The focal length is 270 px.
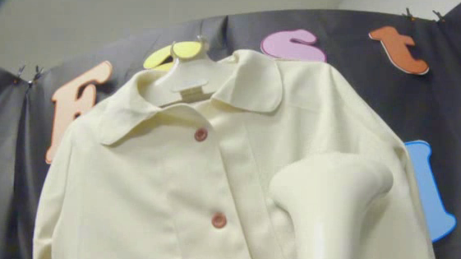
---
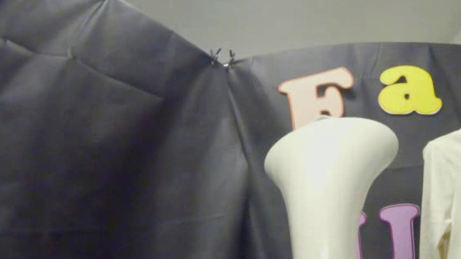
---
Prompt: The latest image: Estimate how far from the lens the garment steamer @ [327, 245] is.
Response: 115 millimetres

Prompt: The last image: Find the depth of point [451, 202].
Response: 337 millimetres

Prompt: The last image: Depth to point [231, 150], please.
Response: 866 millimetres

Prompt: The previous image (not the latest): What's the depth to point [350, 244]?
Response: 117 millimetres

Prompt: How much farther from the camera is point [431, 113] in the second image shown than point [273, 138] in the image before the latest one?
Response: 460 millimetres

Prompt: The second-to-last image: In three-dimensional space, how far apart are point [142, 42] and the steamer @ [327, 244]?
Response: 1006 millimetres

